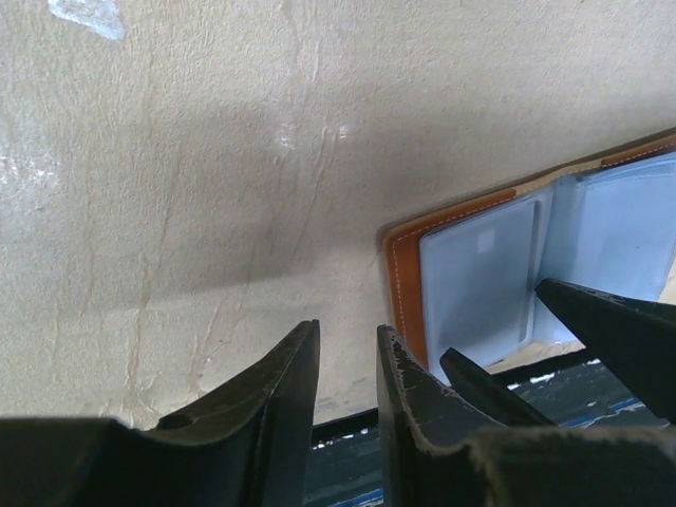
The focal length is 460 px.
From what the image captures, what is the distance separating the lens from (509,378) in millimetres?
256

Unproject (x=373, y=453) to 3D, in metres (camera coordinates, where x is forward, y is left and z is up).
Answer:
(0.245, -0.020, -0.109)

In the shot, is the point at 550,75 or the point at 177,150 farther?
the point at 550,75

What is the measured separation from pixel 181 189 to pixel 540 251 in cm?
14.9

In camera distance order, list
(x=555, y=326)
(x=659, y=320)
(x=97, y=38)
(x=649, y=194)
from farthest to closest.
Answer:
(x=555, y=326), (x=649, y=194), (x=659, y=320), (x=97, y=38)

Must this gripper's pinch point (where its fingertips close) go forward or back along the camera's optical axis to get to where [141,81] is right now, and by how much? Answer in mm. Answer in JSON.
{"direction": "back", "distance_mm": 27}

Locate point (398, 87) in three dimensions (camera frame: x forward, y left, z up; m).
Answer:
(0.143, -0.019, 0.053)

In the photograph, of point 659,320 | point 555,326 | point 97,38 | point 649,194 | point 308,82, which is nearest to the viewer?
point 97,38

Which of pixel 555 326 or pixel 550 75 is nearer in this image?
pixel 550 75

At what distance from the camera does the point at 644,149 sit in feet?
0.596

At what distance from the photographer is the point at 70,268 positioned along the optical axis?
141 millimetres

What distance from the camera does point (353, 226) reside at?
0.166 m

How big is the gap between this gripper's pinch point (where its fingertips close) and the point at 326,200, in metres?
0.045

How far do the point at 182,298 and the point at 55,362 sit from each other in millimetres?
46

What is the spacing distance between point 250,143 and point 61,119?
0.048m

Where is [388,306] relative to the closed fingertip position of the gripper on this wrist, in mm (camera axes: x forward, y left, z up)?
(45, -19, 3)

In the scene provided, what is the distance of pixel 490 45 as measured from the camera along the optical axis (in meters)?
0.146

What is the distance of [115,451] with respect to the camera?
0.034 meters

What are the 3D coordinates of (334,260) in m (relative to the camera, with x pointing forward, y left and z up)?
(0.171, 0.001, -0.003)

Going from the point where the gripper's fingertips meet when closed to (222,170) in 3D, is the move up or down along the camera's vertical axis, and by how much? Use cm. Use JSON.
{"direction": "up", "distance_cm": 5.1}

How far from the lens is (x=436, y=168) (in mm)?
164

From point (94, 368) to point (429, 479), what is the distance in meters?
0.151

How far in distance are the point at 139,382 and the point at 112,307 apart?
0.118ft

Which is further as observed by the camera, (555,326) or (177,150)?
(555,326)

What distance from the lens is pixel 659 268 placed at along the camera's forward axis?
0.682 ft

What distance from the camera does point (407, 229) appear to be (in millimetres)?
169
